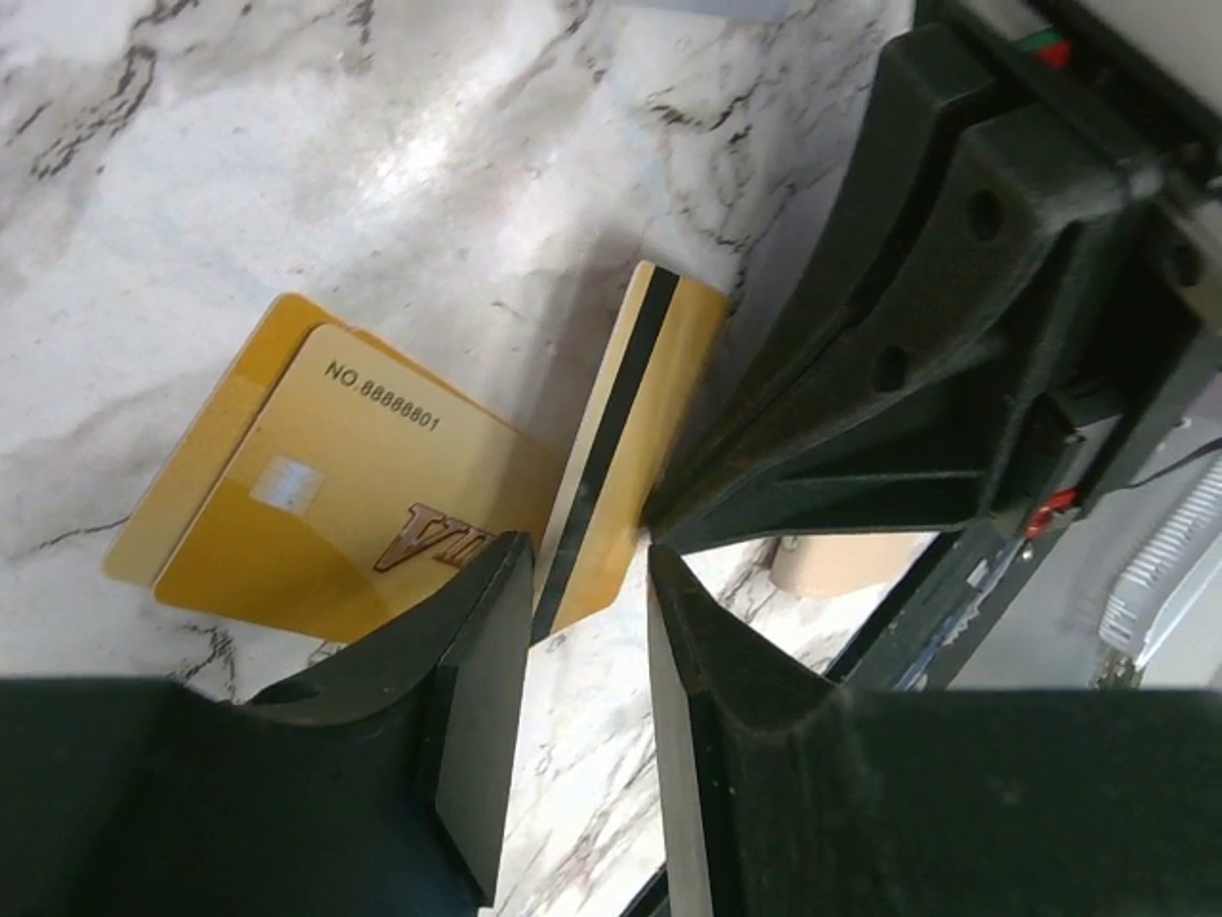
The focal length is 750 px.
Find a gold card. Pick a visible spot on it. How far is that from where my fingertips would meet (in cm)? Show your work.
Where the fingertips would meet: at (584, 562), depth: about 14.9 cm
Gold card: at (371, 478), depth: about 13.8 cm
Ahead = object depth - fingertip depth = 13.8 - 14.9 = -1.1 cm
Right of the fingertips: about -3.9 cm
Down from the fingertips: about -1.7 cm
Total distance = sqrt(ahead^2 + right^2 + down^2) = sqrt((-1.1)^2 + (-3.9)^2 + (-1.7)^2) = 4.4 cm
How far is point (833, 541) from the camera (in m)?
0.239
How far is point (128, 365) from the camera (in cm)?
10.7
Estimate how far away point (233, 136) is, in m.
0.104
